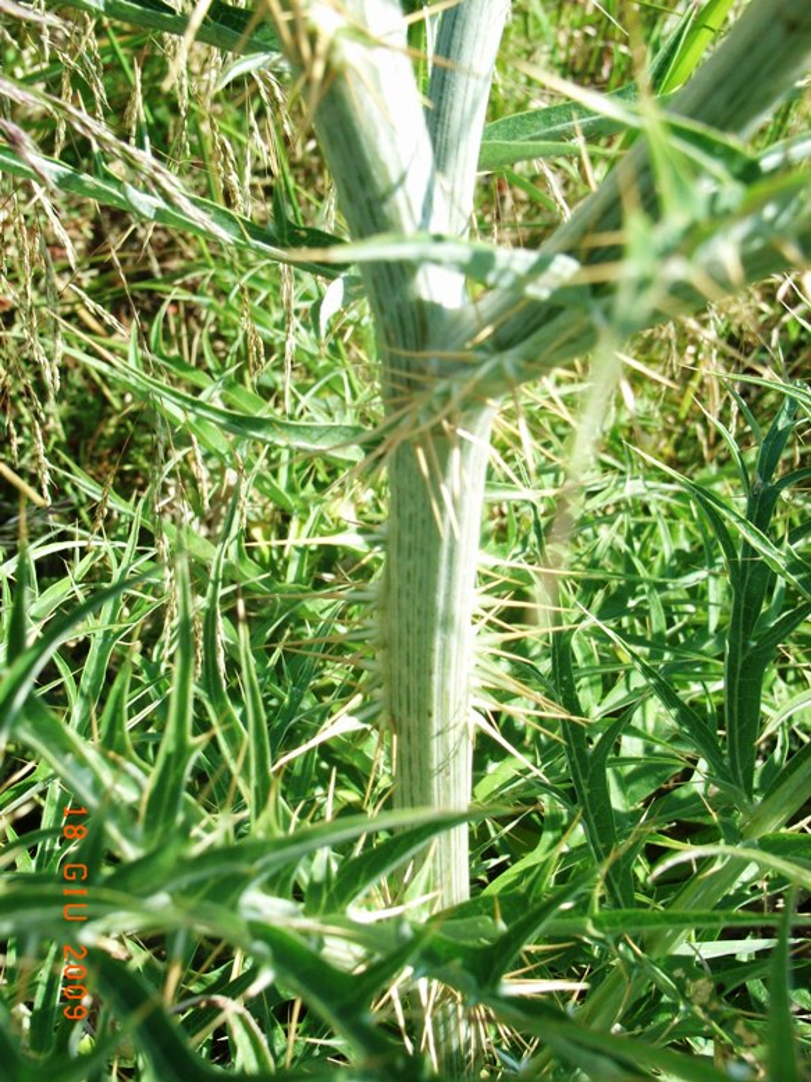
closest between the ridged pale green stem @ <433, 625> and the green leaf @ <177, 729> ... the green leaf
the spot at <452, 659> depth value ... 44.3 cm
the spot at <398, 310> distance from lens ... 39.4 cm
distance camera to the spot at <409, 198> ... 38.6 cm
